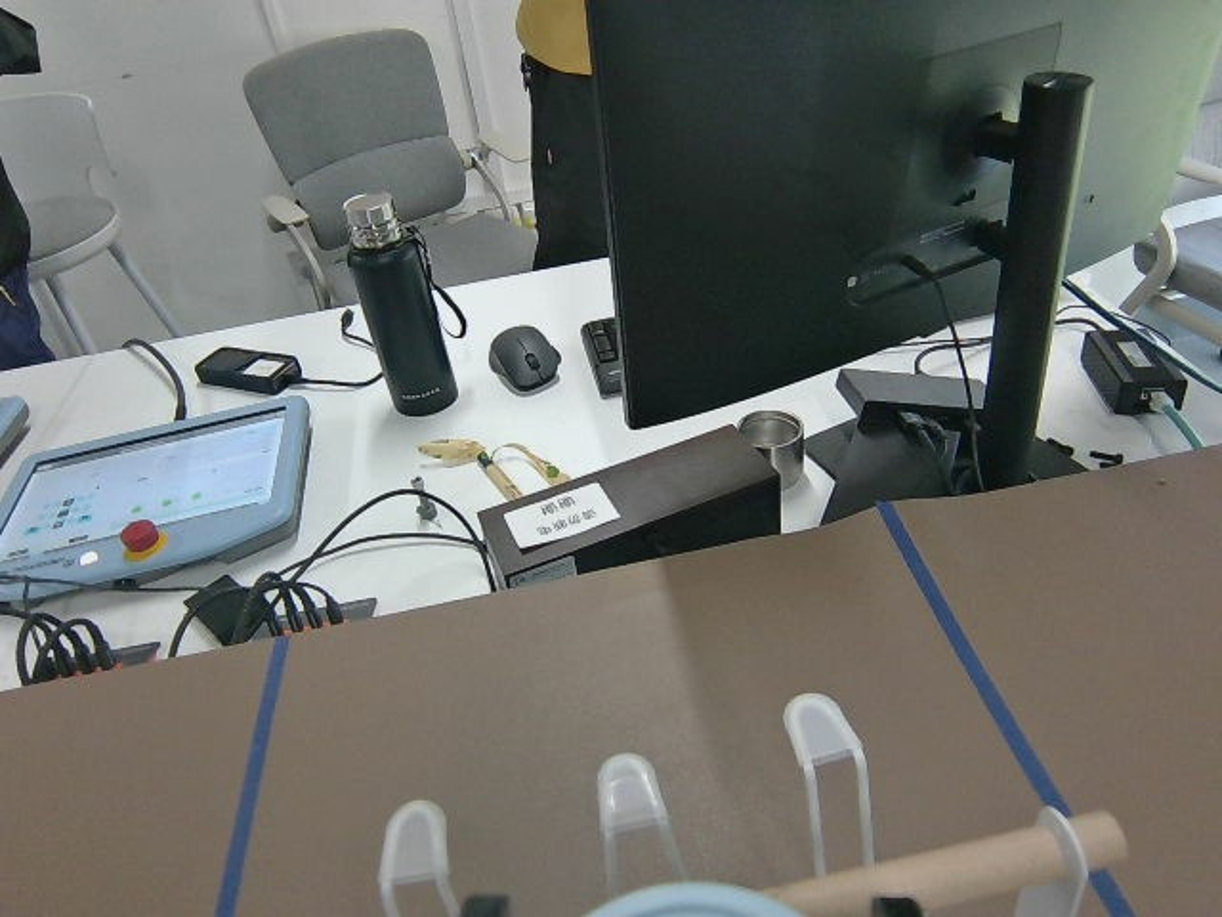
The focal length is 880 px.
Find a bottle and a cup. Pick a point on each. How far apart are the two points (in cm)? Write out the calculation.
Bottle: pixel (384, 253), depth ≈ 84.1 cm
Cup: pixel (774, 430), depth ≈ 77.2 cm
Difference across the image ≈ 39.7 cm
Depth difference = 84.1 − 77.2 = 6.9 cm
Distance = √(difference across the image² + depth difference²) = √(39.7² + 6.9²) = 40.3 cm
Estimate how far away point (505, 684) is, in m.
0.51
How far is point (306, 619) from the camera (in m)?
0.67
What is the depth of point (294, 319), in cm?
115.9
